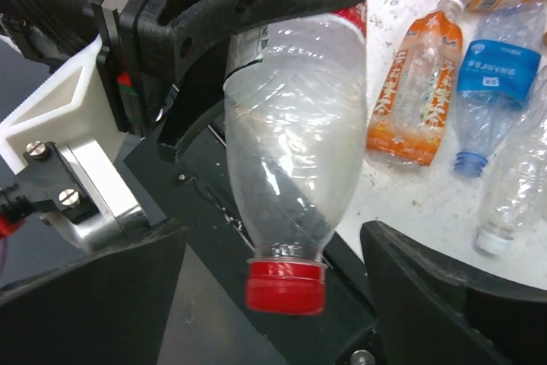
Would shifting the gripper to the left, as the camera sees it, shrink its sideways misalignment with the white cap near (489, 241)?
no
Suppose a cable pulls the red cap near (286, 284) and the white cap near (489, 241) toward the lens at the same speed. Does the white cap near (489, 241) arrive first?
no
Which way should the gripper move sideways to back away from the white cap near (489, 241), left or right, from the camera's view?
left
